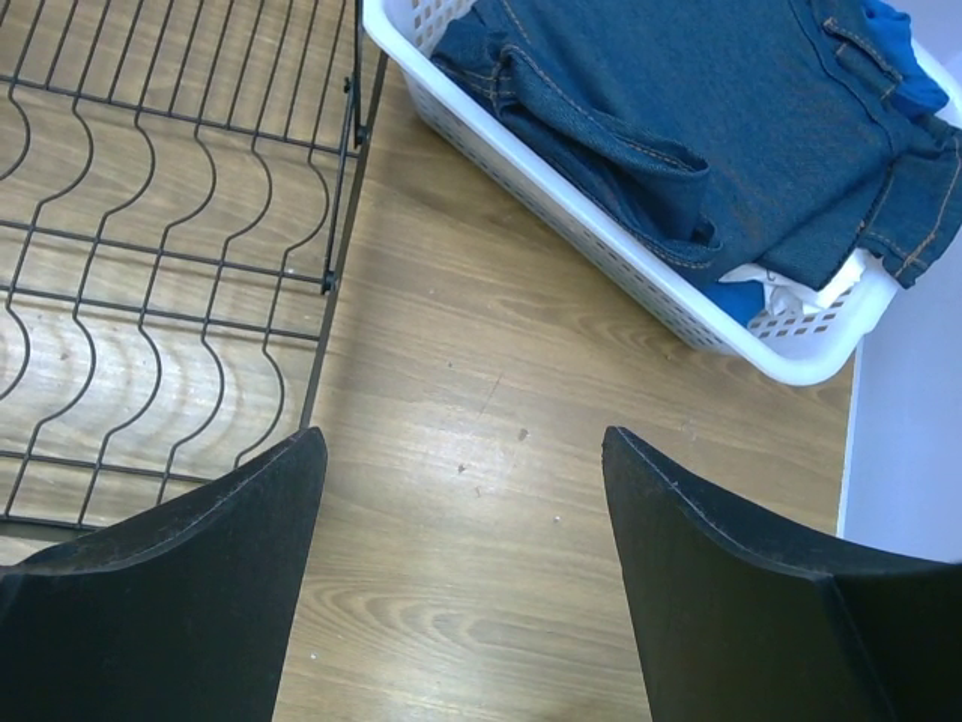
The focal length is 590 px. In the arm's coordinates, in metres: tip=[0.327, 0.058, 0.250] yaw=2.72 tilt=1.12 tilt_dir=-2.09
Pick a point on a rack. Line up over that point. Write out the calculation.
Rack: pixel (185, 143)
Going straight down, the gripper lands at: (405, 483)
Gap right in the image ~ -0.149 m
Gap up in the image ~ 0.220 m
Image right, in the arm's axes = (cos(yaw), sin(yaw)) = (cos(2.72), sin(2.72)) = (-0.912, 0.409)
Image up, in the arm's axes = (-sin(yaw), cos(yaw)) = (-0.409, -0.912)
Move = gap right * image right + gap up * image up = -0.149 * (-0.912, 0.409) + 0.220 * (-0.409, -0.912) = (0.046, -0.262) m
Goal = tip + move = (0.327, 0.058) + (0.046, -0.262) = (0.373, -0.204) m
Distance to move = sqrt(0.046**2 + (-0.262)**2) = 0.266 m
Lined up to begin with (within 0.02 m)? 0.266 >= 0.02, so no
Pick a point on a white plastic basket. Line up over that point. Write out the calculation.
White plastic basket: pixel (800, 349)
Going straight down, the gripper lands at: (405, 483)
Gap right in the image ~ 0.223 m
Gap up in the image ~ 0.072 m
Image right, in the arm's axes = (cos(yaw), sin(yaw)) = (cos(2.72), sin(2.72)) = (-0.912, 0.409)
Image up, in the arm's axes = (-sin(yaw), cos(yaw)) = (-0.409, -0.912)
Move = gap right * image right + gap up * image up = 0.223 * (-0.912, 0.409) + 0.072 * (-0.409, -0.912) = (-0.233, 0.026) m
Goal = tip + move = (0.327, 0.058) + (-0.233, 0.026) = (0.094, 0.084) m
Distance to move = sqrt((-0.233)**2 + 0.026**2) = 0.234 m
Lined up to begin with (within 0.02 m)? 0.234 >= 0.02, so no
